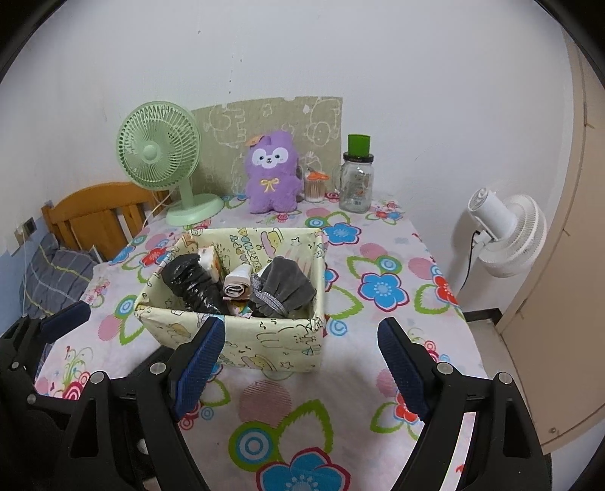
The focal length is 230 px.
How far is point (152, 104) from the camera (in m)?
0.33
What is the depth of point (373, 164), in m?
0.61
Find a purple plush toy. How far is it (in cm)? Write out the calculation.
Position in the image: (274, 184)
Edge pixels: (246, 172), (296, 171)
Size in pixels = √((296 − 246)² + (172 − 171)²) = 50 px
Real size ≈ 12.3 cm
Distance = focal length × real size ÷ size in pixels = 230 × 12.3 ÷ 50 = 56.6 cm
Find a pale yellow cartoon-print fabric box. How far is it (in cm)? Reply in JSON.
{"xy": [267, 345], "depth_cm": 20.2}
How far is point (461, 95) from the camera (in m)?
0.44
